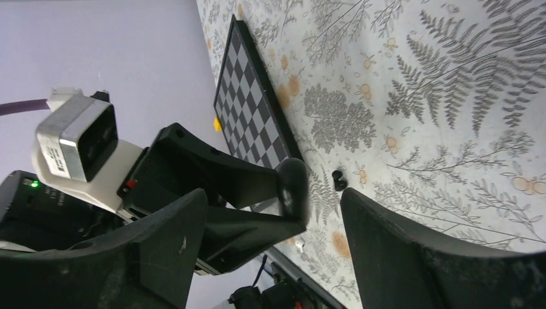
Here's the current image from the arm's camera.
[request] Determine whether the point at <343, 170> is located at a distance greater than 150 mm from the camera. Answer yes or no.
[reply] Yes
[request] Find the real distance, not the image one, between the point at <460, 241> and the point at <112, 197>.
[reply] Approx. 197 mm
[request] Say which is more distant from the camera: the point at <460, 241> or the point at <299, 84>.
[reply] The point at <299, 84>
